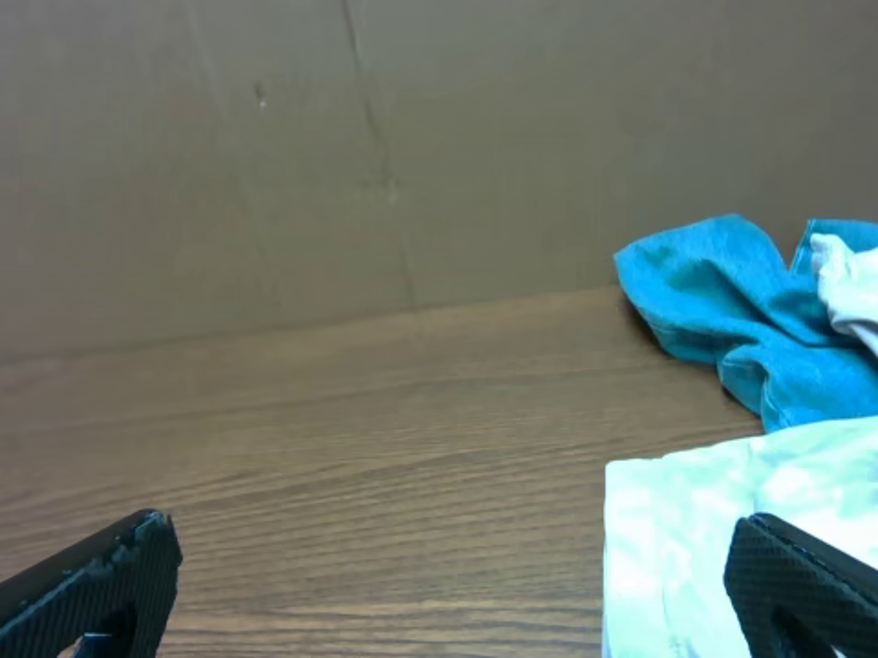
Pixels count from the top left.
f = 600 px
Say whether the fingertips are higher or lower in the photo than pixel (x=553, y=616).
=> Higher
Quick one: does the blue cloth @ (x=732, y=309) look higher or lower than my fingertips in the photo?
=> Higher
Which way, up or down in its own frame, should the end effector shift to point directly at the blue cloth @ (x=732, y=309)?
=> Down
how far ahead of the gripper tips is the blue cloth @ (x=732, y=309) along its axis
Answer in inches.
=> 13.2 in
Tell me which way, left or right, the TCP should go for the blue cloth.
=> Right
